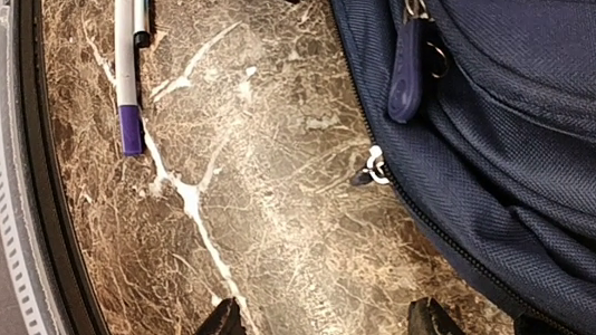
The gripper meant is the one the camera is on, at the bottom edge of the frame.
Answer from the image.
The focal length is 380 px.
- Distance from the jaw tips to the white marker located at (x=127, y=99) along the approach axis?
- around 0.137m
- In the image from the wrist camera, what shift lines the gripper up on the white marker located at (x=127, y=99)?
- 0.123m to the left and 0.010m up
